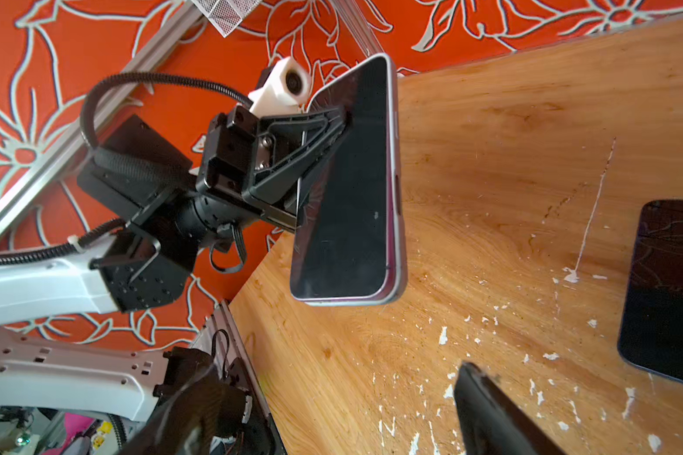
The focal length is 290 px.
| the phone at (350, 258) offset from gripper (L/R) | Right 7 millimeters |
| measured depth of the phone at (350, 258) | 156 millimeters |
